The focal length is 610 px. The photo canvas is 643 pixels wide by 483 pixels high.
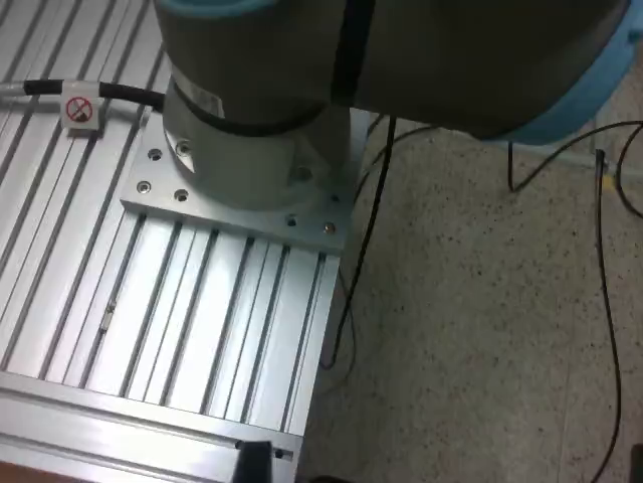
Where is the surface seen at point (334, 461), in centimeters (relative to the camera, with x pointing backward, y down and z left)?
(-120.2, 42.4, -2.6)

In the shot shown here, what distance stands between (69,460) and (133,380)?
2.59 inches

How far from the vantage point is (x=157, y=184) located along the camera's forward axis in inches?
19.30

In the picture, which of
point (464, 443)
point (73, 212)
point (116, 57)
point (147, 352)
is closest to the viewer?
point (147, 352)

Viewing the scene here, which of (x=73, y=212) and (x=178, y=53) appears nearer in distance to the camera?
(x=178, y=53)

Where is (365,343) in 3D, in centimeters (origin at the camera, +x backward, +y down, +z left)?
(-128.5, 21.0, -9.4)

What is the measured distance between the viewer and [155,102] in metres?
0.51

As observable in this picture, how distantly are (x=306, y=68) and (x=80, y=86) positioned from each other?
25.9 cm

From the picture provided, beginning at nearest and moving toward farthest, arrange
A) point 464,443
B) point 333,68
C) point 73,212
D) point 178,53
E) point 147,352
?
point 333,68 → point 178,53 → point 147,352 → point 73,212 → point 464,443

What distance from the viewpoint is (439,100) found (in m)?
0.32

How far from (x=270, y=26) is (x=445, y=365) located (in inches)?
42.28

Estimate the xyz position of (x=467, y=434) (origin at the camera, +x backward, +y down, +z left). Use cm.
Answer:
(-123.7, 38.1, -29.4)

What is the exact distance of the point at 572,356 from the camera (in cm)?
131.1

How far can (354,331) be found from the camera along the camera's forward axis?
129.4cm

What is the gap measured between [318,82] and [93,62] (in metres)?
0.30

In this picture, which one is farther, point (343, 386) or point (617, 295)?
point (617, 295)

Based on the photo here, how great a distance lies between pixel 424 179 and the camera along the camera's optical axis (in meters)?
1.43

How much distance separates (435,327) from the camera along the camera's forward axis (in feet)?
4.29

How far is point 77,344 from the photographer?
46.4cm

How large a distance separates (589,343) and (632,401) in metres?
0.14

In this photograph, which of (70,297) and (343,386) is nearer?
(70,297)

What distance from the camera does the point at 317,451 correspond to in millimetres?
1207

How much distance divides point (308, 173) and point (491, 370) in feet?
3.09
